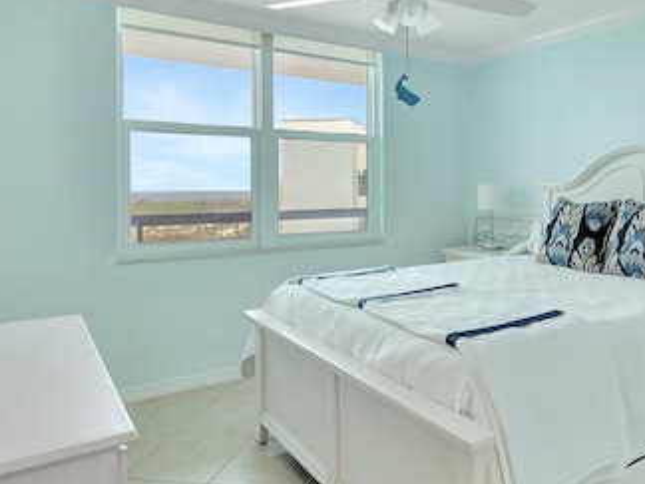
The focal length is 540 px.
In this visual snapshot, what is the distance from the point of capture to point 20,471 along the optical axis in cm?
113

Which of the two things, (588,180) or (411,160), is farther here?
(411,160)

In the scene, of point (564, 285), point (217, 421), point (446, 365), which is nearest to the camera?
point (446, 365)

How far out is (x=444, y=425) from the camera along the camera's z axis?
150cm

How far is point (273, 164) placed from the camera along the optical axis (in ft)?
13.1

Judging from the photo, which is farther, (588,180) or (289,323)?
(588,180)

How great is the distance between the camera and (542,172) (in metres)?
3.98

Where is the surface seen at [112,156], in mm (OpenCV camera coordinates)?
(-1204, -528, 3517)

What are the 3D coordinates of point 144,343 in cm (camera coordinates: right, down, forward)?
(-103, 60, 366)

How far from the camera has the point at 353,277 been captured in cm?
285

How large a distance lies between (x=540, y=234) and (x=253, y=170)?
6.64 feet

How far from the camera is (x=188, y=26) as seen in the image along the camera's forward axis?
12.0ft

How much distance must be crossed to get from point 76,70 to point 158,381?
1.90 m

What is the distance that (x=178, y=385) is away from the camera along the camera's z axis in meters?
3.74

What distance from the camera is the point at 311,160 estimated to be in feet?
13.7

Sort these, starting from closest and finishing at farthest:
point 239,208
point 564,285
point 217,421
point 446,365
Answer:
point 446,365 < point 564,285 < point 217,421 < point 239,208

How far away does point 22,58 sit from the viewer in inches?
129

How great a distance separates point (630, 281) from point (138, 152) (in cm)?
297

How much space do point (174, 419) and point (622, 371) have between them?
246 centimetres

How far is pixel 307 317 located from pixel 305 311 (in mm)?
39

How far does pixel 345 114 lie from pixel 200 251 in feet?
4.96

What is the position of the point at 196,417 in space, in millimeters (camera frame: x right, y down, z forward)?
(-661, 961, 3338)

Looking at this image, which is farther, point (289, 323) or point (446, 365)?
point (289, 323)
